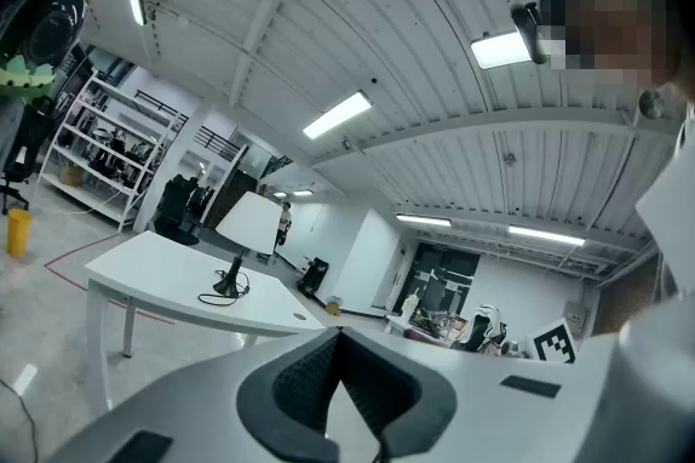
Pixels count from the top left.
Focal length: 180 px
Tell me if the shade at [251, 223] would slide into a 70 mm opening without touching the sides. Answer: No.
